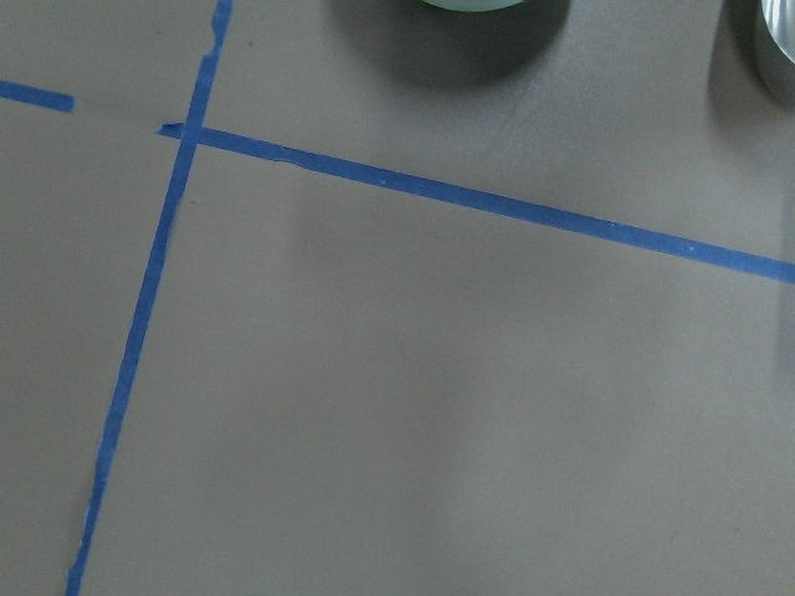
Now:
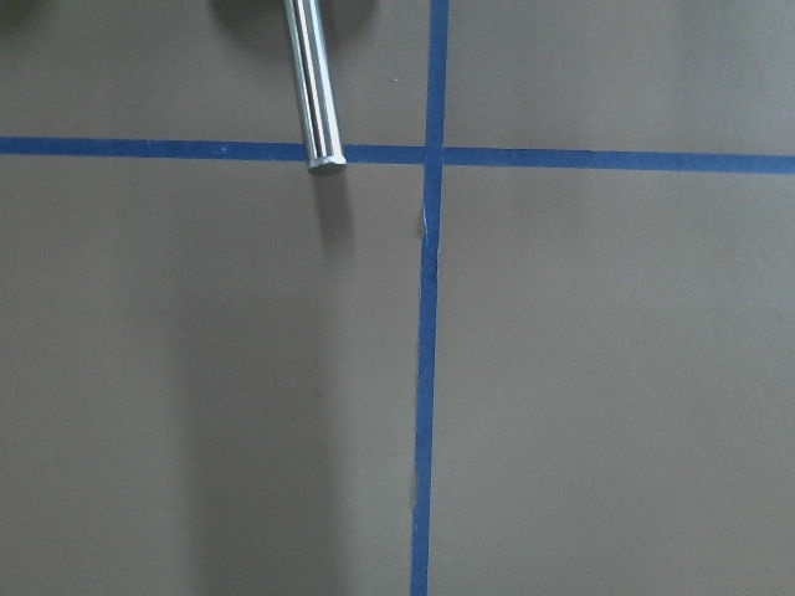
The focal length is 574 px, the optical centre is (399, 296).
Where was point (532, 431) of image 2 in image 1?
out of view
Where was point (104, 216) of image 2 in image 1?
[547, 290]
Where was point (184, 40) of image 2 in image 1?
[673, 131]
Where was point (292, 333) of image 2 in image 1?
[720, 455]
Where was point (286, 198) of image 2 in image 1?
[745, 312]
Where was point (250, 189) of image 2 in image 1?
[708, 295]
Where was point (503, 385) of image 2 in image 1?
out of view
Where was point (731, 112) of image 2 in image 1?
out of view
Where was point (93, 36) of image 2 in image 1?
[579, 108]
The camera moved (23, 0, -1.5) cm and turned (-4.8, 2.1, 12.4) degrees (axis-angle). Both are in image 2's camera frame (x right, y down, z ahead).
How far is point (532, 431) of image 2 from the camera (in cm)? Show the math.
Same point in image 1: out of view, so can't triangulate
Estimated depth ≈ 32.9 cm
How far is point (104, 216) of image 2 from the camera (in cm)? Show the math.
Same point in image 1: (547, 290)
Lens distortion: small
With the camera's turn undone = (547, 290) rotated by (4.8, -2.1, -12.4) degrees = (516, 213)
Disparity in x = 516 - 104 = 412 px
Pixels from centre = 516 - 399 = 117 px
Depth = (focal length * move right - pixels from centre * move ahead) / disparity = (574 * 23 - 117 * (-1.5)) / 412 = (13202 - (-175.5)) / 412 = 13377.5 / 412 = 32.5 cm
